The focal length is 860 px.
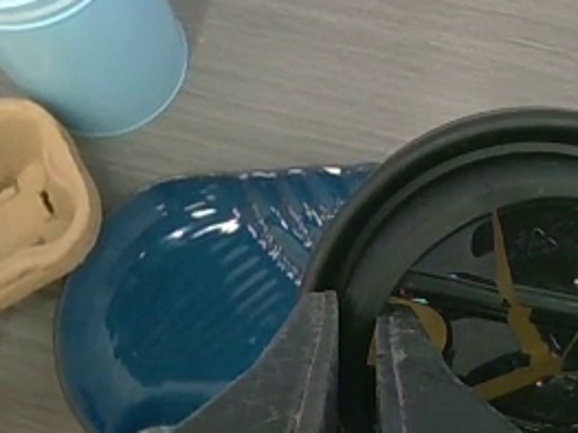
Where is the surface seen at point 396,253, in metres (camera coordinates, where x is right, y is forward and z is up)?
(0.018, 0.144, -0.006)

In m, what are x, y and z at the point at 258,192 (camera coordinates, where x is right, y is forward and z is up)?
(-0.017, 0.502, 0.014)

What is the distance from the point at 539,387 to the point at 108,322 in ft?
1.236

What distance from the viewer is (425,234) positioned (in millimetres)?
144

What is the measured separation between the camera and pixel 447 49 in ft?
1.796

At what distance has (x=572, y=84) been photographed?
53.3 cm

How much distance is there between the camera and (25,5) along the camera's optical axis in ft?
1.337

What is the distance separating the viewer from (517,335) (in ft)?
0.484

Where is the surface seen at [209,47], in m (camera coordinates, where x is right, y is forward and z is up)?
(-0.050, 0.562, 0.109)

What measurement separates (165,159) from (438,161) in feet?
1.332

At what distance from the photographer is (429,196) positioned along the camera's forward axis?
0.147m

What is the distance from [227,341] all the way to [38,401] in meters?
0.115

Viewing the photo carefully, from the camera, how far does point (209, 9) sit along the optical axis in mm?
570

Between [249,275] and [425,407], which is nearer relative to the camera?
[425,407]

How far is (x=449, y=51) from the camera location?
54.7cm

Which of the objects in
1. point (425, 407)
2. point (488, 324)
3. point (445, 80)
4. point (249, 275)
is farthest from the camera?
point (445, 80)

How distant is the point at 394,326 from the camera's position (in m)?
0.125

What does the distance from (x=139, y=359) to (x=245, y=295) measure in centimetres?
6.8

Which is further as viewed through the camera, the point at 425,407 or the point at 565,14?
the point at 565,14

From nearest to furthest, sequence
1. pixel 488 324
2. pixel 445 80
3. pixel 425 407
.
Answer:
pixel 425 407, pixel 488 324, pixel 445 80

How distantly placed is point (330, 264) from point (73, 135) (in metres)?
0.429

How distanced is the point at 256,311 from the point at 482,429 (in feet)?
1.354

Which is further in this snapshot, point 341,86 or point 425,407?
point 341,86
